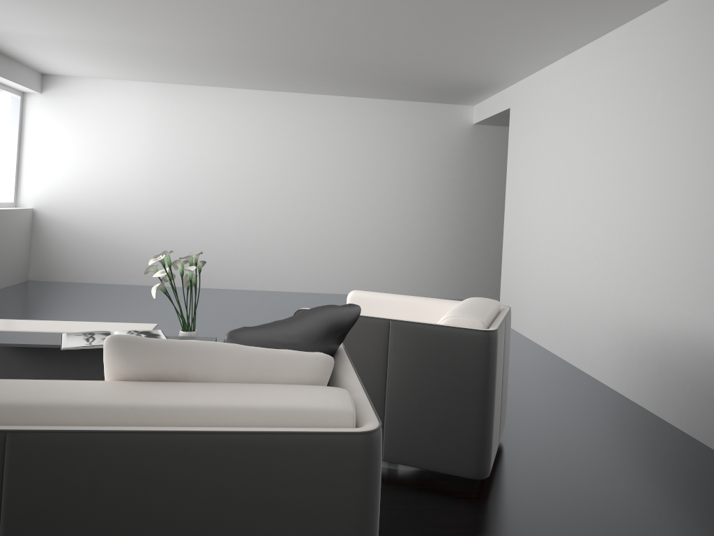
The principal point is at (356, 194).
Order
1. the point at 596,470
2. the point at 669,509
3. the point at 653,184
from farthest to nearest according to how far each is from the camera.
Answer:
the point at 653,184 → the point at 596,470 → the point at 669,509

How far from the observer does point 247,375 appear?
4.91 ft

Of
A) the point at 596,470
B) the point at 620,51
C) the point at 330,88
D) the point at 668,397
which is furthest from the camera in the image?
the point at 330,88

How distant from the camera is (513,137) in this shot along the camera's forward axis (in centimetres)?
639

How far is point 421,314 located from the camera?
3.31m

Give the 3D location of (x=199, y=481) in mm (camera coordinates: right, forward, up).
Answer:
(-324, 1261, -590)

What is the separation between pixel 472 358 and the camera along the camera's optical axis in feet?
8.27

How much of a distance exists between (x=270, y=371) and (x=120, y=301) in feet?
17.7

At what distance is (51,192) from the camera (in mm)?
7448

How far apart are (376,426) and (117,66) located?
6309 mm

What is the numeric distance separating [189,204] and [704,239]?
230 inches

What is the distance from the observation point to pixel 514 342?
5.46 metres

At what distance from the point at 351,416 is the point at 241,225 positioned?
6.45 m

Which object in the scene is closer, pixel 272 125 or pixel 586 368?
pixel 586 368

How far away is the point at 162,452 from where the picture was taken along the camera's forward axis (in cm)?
125

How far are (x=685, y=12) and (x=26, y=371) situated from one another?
432 cm

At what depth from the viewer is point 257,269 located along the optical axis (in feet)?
25.2

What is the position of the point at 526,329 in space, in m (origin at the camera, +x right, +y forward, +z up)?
(1.58, 5.74, -1.26)

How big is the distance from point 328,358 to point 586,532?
141cm

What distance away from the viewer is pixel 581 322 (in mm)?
4653

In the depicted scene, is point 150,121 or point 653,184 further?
point 150,121

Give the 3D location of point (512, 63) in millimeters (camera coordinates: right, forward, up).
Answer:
(1406, 5563, 1187)
